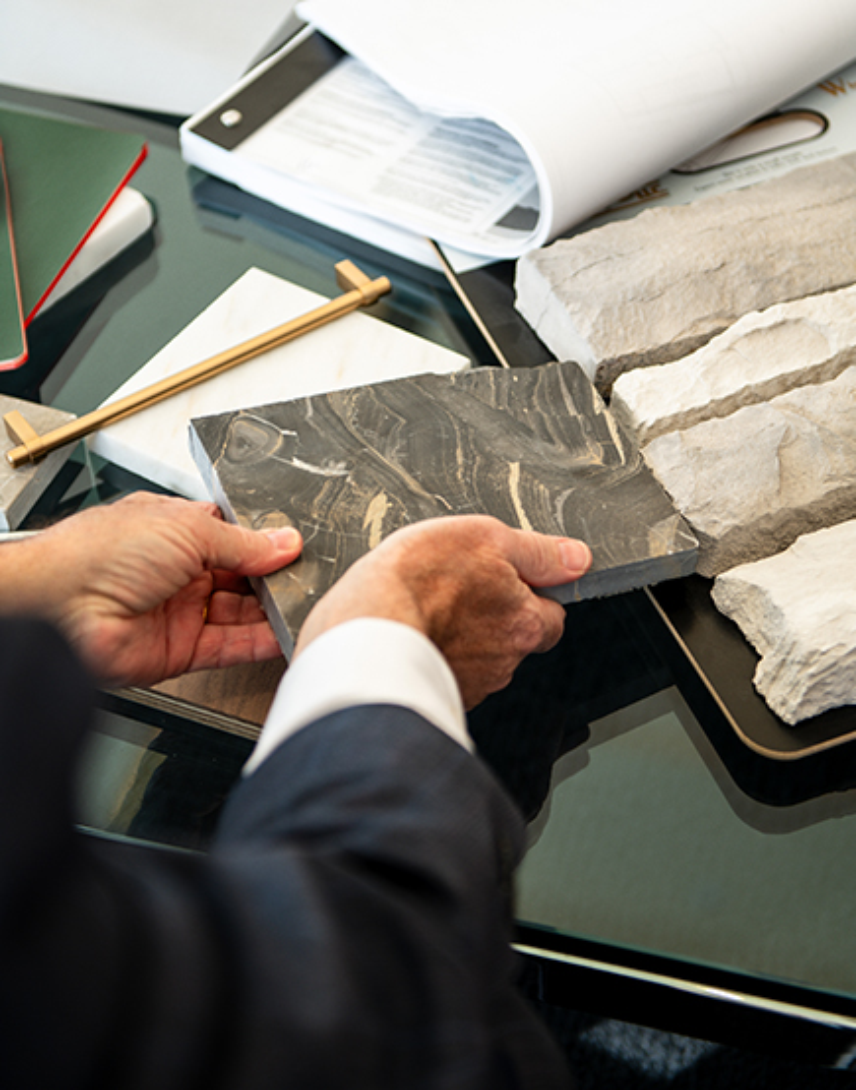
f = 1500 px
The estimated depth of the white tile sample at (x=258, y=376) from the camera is 66.3 centimeters.
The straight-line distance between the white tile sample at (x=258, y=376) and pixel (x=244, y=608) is 13.2 centimeters.
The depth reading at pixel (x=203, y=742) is 56.5 centimeters.
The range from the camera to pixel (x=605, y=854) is 54.1 centimeters.
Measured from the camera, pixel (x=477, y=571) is 51.4 centimeters away.
